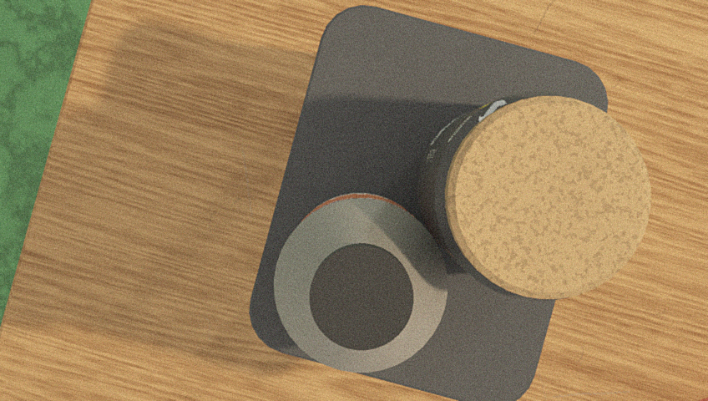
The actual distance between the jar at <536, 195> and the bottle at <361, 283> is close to 5.6 cm.
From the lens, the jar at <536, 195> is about 37.2 cm away.
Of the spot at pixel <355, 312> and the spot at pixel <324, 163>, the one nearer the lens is the spot at pixel <355, 312>.
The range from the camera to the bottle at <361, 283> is 38.4 cm.
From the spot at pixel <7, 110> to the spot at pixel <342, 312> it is 117.6 cm.
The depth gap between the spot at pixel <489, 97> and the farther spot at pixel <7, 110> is 98.4 cm.
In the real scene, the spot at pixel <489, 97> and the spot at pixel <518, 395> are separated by 11.3 cm, point to point.
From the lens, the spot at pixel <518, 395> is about 50.9 cm away.
